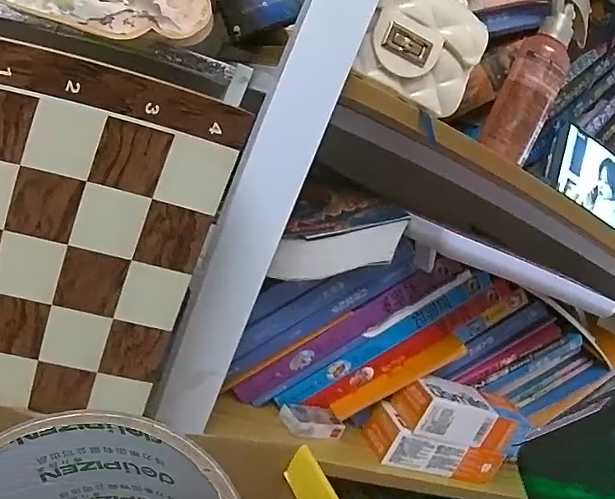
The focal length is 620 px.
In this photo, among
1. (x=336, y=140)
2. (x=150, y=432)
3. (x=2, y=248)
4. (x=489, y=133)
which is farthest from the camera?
(x=336, y=140)

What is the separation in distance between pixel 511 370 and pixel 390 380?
15.1 centimetres

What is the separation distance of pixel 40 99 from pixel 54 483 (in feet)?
0.550

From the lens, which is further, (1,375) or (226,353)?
(226,353)

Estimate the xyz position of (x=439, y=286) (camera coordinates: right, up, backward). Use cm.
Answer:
(12.3, -3.1, -56.5)

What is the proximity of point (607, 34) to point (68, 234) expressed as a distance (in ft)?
1.698

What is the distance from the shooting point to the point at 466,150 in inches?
17.42

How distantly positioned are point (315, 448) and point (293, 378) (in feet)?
0.220

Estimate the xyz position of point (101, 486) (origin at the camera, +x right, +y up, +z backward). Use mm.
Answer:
(-54, -61, -146)

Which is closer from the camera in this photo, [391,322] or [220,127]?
[220,127]

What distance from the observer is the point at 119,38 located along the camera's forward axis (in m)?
0.326

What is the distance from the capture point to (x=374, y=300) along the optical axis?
54.9 centimetres

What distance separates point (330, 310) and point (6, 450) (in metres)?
0.419

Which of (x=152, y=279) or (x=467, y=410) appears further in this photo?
(x=467, y=410)

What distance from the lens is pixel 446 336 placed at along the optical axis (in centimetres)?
58.3

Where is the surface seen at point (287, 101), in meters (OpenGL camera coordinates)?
(-0.011, 0.092, -0.373)

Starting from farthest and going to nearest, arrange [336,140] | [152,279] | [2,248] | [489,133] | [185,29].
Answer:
[336,140]
[489,133]
[185,29]
[152,279]
[2,248]

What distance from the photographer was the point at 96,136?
0.255 meters

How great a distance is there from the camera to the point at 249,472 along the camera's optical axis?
34.0 cm

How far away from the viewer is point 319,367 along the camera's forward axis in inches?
21.67

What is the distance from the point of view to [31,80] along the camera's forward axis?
237 millimetres

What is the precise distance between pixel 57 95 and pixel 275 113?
0.513 ft

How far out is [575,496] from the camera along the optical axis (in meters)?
0.110
